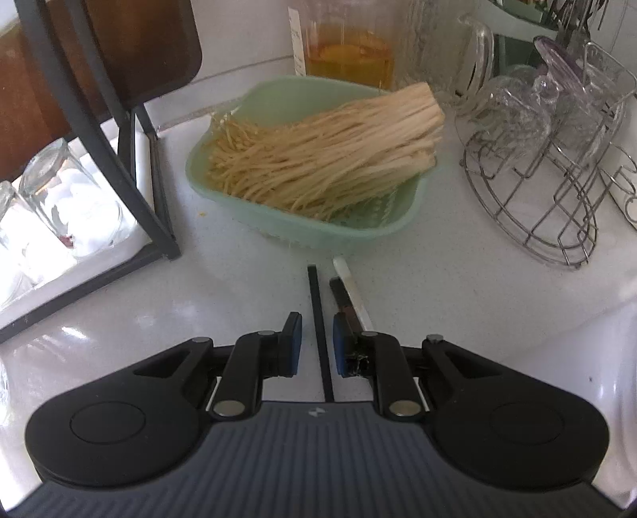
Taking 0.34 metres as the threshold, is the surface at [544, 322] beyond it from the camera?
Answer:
no
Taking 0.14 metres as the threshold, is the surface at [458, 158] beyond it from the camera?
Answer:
yes
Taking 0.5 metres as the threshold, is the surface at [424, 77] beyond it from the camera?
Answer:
no
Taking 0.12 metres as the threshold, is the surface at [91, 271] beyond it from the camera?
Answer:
yes
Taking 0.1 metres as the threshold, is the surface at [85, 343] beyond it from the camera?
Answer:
yes
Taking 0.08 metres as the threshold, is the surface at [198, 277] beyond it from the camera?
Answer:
yes
